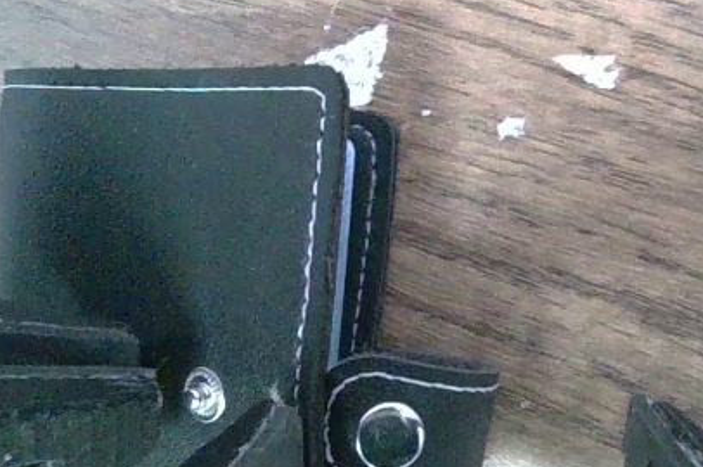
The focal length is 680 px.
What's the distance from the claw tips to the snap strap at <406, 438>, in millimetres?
Around 8 mm.
